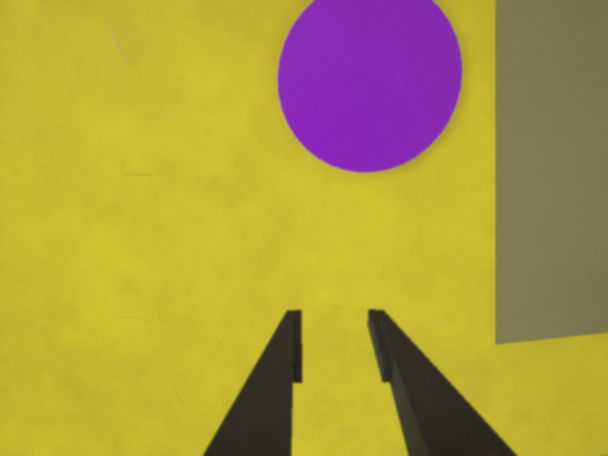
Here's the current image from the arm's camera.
<question>What's the camera depth reading for the coaster seen at (369, 81) (cm)? Roughly is fine. Return JSON.</question>
<answer>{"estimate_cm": 22}</answer>
<question>Tell me the distance from the camera to pixel (111, 227). Report lengths in cm. Roughly is fine. Return JSON.</question>
<answer>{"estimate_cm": 25}</answer>
<question>dist pixel (588, 164) to the coaster seen at (369, 81) (cm)? Roughly is fine. Return JSON.</question>
<answer>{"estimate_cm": 13}</answer>
